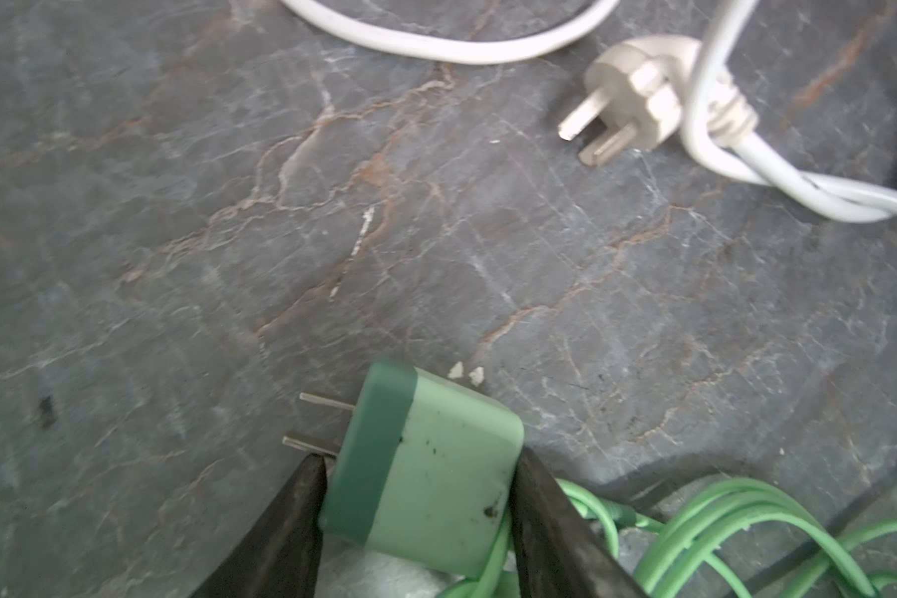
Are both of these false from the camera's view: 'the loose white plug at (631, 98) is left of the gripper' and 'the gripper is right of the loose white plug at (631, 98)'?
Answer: yes
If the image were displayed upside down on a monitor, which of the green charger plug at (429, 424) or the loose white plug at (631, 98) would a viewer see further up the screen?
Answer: the green charger plug
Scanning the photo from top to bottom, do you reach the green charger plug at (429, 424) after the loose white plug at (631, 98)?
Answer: yes
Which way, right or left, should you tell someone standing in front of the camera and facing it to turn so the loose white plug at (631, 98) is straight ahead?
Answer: left
